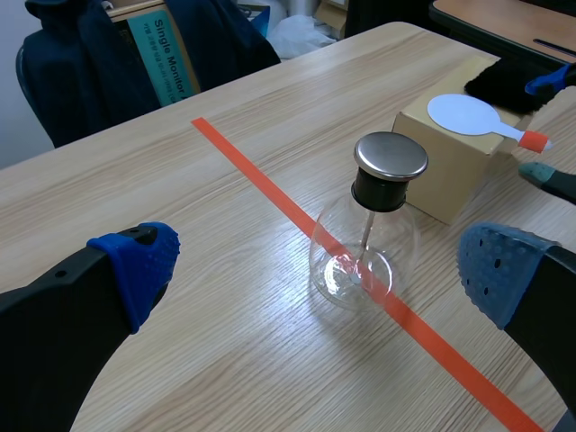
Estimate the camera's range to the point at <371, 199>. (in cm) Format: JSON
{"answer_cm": 24.9}

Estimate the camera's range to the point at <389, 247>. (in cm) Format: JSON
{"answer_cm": 28.1}

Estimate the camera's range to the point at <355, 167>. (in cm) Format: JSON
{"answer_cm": 45.3}

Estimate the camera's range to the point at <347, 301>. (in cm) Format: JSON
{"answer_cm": 30.8}

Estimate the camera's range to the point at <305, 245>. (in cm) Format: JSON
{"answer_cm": 37.7}

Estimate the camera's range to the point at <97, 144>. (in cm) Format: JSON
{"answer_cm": 49.4}

